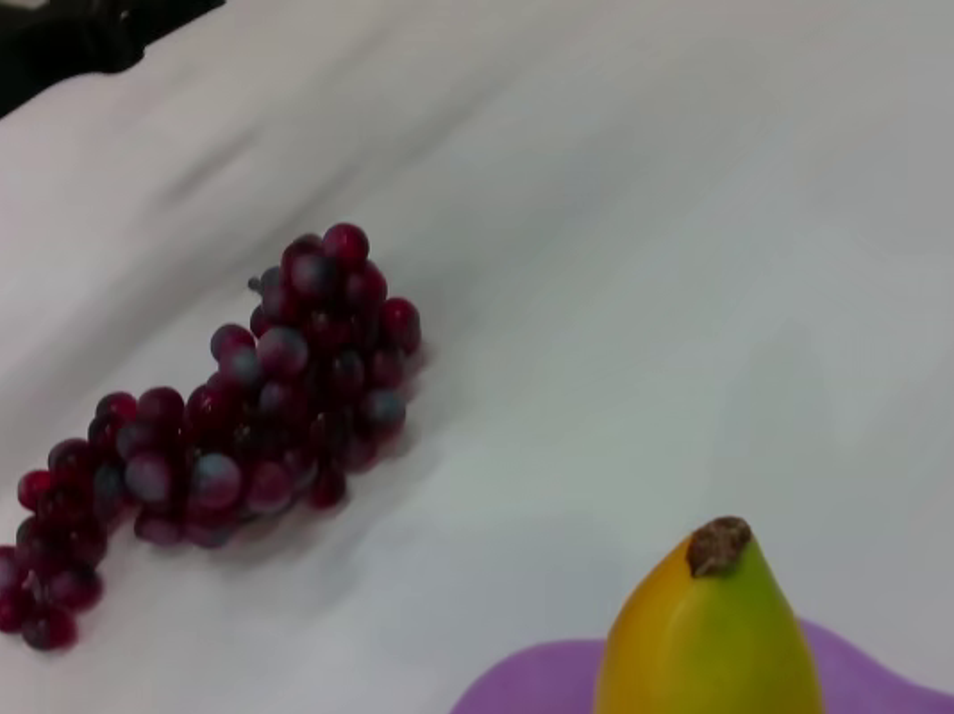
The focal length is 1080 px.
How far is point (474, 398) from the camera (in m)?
0.452
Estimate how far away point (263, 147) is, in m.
0.604
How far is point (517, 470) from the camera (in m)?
0.426
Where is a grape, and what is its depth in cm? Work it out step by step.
Pixel: (217, 438)
Endpoints: (0, 631), (404, 300)
Size in pixels = sqrt((404 - 0)^2 + (631 - 300)^2) = 522 px
Real size ≈ 20.9 cm
Depth = focal length * real size / size in pixels = 1080 * 20.9 / 522 = 43.2 cm
